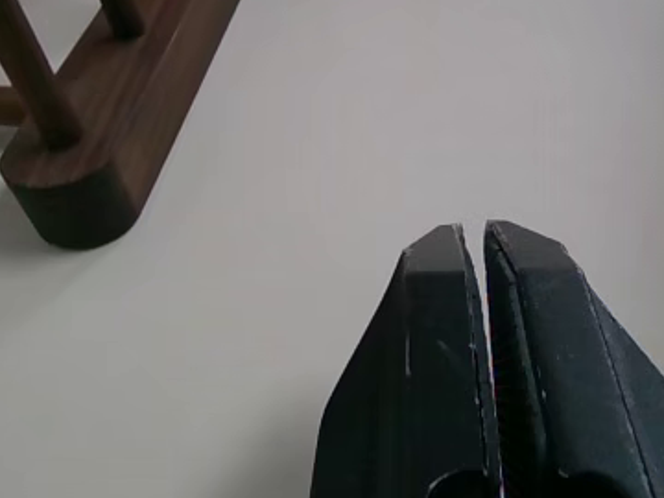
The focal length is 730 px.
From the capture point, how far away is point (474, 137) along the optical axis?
0.572 ft

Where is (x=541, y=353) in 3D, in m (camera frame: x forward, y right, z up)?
(0.069, 0.020, -0.010)

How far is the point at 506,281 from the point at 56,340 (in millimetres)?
105

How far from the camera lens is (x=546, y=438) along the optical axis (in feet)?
0.204

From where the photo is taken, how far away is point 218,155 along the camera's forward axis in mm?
180

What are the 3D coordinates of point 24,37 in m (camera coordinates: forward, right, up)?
(0.142, -0.059, 0.041)

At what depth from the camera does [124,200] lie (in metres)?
0.163

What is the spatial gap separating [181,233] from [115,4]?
59 millimetres

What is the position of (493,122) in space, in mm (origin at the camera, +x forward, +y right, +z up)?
(177, 40, 32)

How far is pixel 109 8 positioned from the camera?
0.176 m

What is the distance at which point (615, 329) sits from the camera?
0.072 m

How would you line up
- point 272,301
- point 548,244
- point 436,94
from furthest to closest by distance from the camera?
point 436,94 → point 272,301 → point 548,244

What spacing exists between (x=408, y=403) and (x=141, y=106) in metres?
0.123

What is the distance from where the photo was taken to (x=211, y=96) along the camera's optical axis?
0.195 m

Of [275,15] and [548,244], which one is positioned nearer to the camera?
[548,244]

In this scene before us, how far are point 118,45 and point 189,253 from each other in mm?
59

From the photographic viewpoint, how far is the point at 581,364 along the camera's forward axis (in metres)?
0.067

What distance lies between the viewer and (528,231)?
0.089 m

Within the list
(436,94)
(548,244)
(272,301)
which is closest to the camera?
(548,244)

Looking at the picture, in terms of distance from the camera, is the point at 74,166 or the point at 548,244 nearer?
the point at 548,244

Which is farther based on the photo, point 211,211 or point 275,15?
point 275,15

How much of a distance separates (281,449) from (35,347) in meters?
0.056
